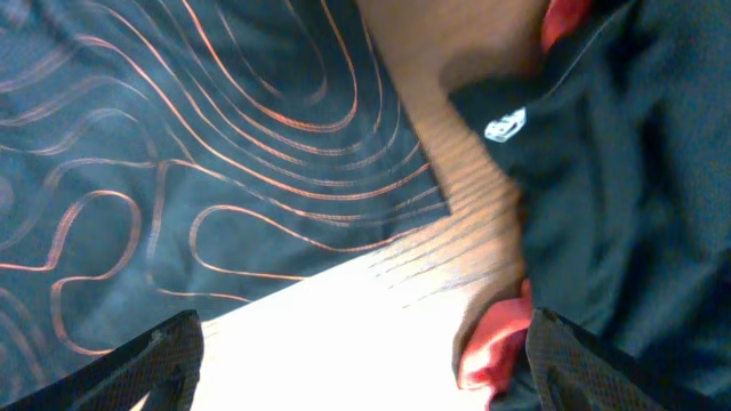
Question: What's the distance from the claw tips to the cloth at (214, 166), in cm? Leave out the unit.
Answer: 13.7

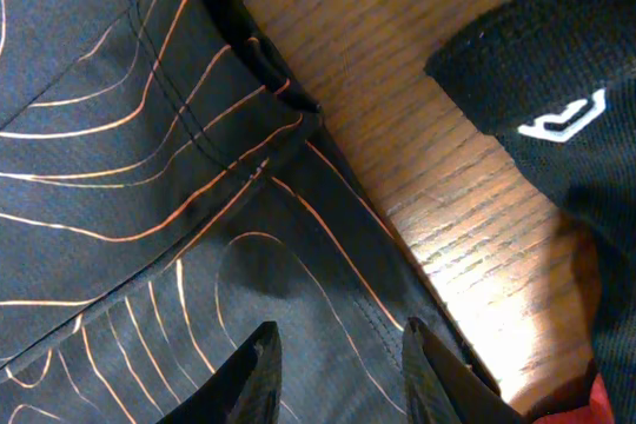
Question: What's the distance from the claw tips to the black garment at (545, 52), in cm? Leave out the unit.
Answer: 7.8

